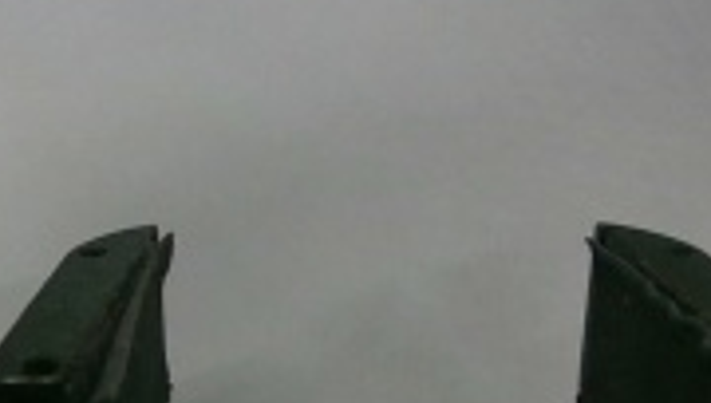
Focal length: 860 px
Query: Do you think the surface at column 112, row 357 or the surface at column 290, row 250 is closer to the camera?
Result: the surface at column 112, row 357
Query: Can you tell how far the surface at column 262, row 136 is from the camera in millimetres? A rough figure will do.
Result: around 148 millimeters
Query: Out of the surface at column 452, row 96 and the surface at column 361, row 219, which is closer in?
Result: the surface at column 361, row 219
Query: For this image, determine the depth of the surface at column 41, row 144. Report lengths in millimetres. A rough figure will do.
Result: around 139 millimeters
Query: From the camera, how far is the surface at column 120, row 187 in millimetres? A rough figure will do.
Result: around 136 millimeters
